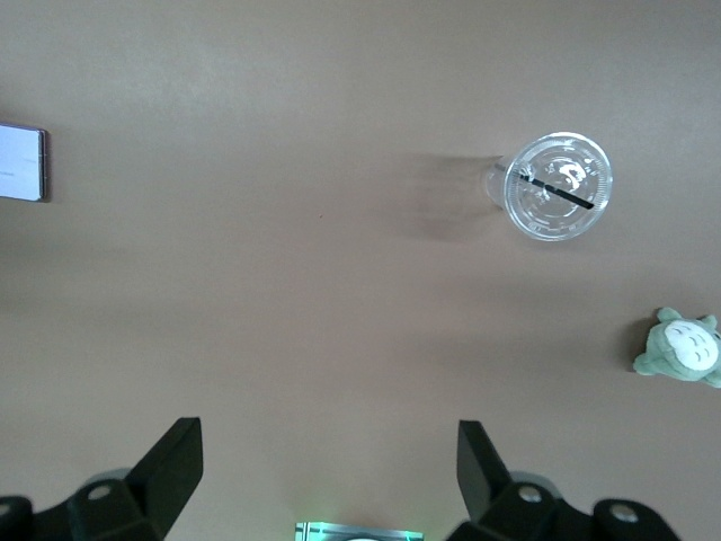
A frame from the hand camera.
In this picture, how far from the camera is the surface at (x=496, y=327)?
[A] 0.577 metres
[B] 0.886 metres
[A]
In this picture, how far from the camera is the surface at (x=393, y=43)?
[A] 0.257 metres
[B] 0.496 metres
[B]
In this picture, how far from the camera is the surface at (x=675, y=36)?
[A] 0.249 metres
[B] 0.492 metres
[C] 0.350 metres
[B]
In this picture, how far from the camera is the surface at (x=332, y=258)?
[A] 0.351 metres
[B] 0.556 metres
[B]
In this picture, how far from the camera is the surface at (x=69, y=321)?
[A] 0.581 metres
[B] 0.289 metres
[A]
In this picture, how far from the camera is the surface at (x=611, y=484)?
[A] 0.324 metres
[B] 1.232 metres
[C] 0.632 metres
[C]
